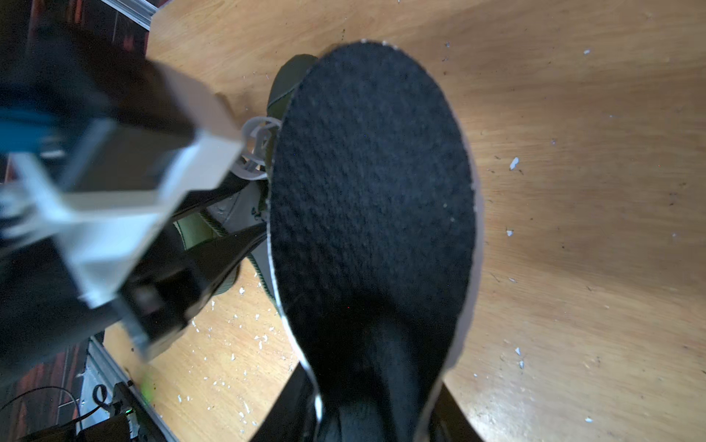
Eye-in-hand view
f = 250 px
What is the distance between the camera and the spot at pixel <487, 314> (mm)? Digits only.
170

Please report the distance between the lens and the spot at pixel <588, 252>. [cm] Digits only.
14.6

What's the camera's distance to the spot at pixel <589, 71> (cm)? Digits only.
15.2

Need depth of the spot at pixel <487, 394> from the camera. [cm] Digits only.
16.6

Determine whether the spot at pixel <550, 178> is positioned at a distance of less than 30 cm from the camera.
yes

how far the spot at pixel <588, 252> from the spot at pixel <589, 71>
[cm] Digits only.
10.4

